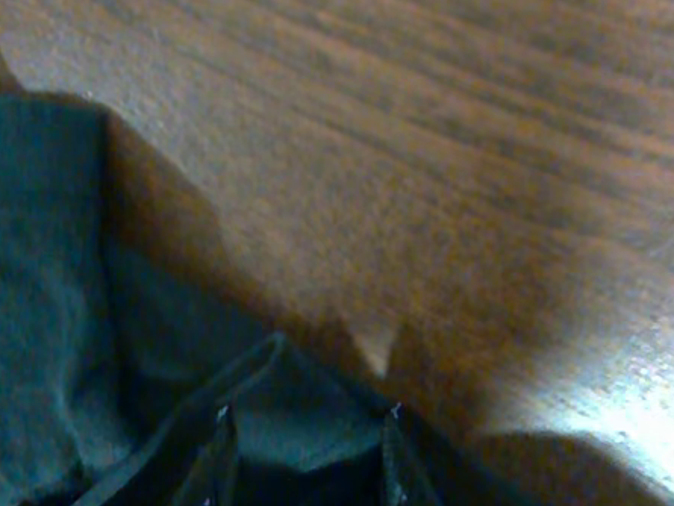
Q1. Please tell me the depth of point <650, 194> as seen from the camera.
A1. Seen from the camera, point <650, 194> lies at a depth of 0.082 m.

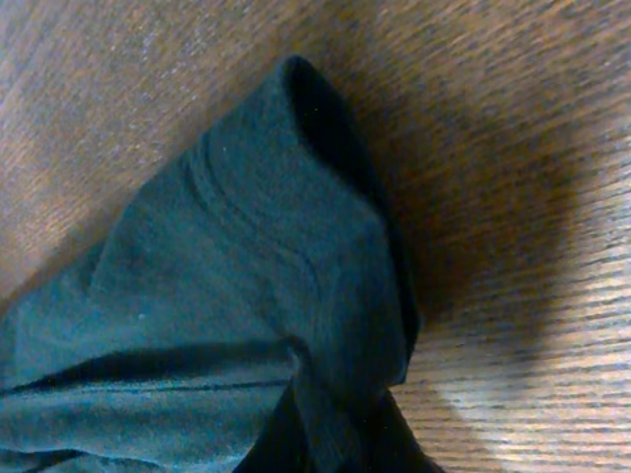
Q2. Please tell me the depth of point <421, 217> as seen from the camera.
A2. Seen from the camera, point <421, 217> lies at a depth of 0.074 m.

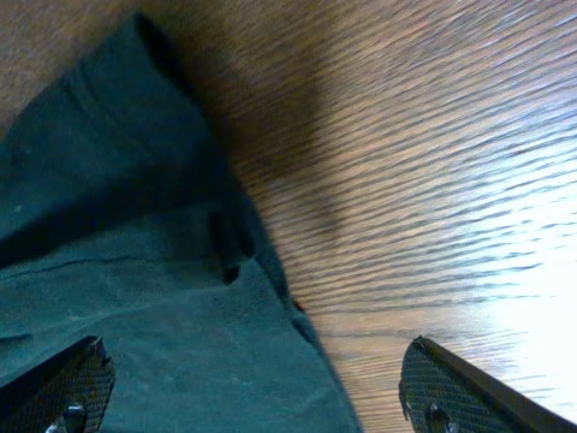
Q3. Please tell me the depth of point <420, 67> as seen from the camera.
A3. Seen from the camera, point <420, 67> lies at a depth of 0.102 m.

